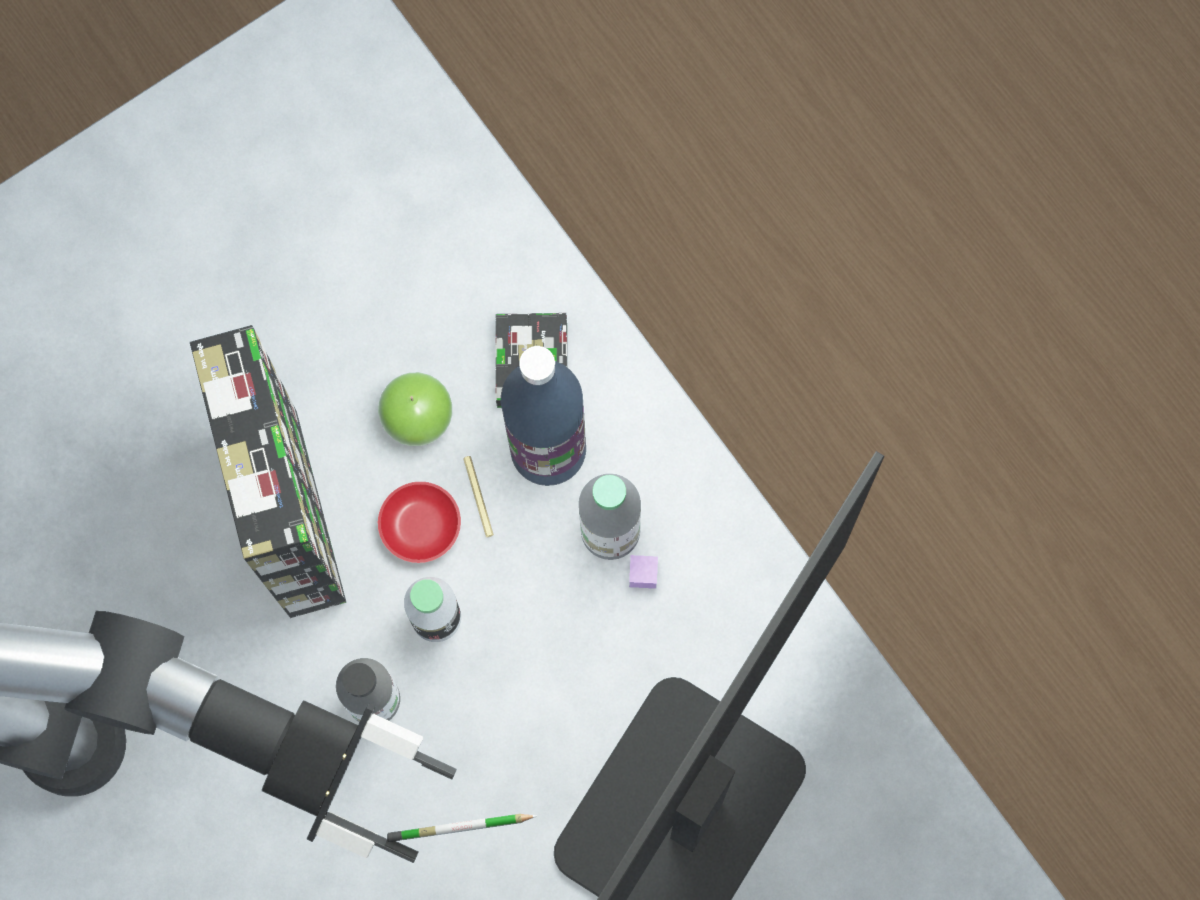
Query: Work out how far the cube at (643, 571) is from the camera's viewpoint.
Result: 7.4 feet.
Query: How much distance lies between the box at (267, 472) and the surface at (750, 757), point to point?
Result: 1.8 feet.
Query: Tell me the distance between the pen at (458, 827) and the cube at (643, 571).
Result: 1.4 feet.
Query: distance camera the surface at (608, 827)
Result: 7.3 feet.
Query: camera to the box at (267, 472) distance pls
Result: 6.6 feet.
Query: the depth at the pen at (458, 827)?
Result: 6.3 feet.
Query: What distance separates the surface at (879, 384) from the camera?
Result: 10.4 feet.
